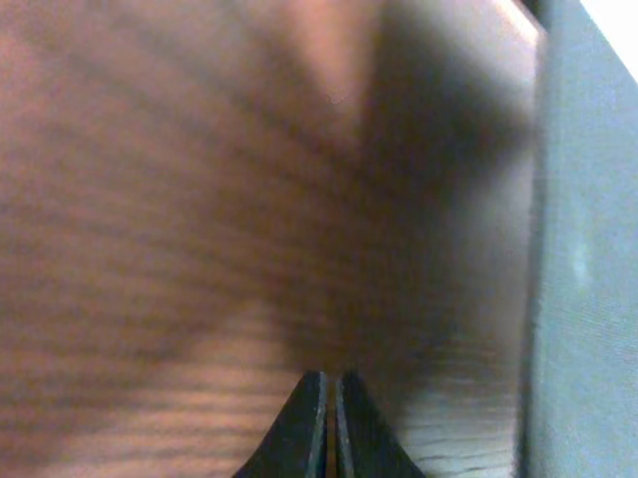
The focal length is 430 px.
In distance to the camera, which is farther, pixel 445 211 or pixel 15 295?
pixel 445 211

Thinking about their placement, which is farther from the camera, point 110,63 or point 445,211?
point 445,211

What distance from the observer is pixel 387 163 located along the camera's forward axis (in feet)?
0.525

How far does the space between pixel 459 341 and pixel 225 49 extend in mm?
152

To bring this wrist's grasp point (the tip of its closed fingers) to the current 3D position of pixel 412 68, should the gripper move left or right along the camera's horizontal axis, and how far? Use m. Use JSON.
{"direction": "right", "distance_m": 0.036}

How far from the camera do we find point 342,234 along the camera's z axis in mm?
146

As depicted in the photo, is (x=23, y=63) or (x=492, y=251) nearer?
(x=23, y=63)

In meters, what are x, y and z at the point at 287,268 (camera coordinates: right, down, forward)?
(-0.009, 0.009, 0.132)

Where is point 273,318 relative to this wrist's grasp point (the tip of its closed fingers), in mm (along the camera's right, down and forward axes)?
(-15, -10, 34)

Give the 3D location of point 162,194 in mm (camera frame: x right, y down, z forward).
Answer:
(-39, -11, 108)

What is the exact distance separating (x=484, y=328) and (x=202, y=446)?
0.474ft

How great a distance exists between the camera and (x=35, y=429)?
0.091m

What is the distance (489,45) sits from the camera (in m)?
0.205

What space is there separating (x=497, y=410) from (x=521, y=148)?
0.138 m

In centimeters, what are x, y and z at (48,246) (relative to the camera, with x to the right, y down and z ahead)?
(-5.7, 0.2, 9.2)

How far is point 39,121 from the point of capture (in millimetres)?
91

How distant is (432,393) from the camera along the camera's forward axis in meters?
0.181

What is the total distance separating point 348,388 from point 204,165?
2.67 inches

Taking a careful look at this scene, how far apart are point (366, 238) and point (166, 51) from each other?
8.5 centimetres

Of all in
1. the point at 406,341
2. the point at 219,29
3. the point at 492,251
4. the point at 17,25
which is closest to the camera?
the point at 17,25

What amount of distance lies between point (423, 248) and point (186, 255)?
0.325 feet

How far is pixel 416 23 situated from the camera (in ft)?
0.556

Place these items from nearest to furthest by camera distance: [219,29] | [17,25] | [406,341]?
[17,25] < [219,29] < [406,341]

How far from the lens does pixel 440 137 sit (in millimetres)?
181

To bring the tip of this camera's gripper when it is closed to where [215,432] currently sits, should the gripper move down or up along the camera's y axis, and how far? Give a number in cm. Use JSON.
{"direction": "down", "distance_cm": 1.9}

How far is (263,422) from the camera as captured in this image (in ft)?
0.418

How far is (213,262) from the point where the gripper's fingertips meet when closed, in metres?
0.046
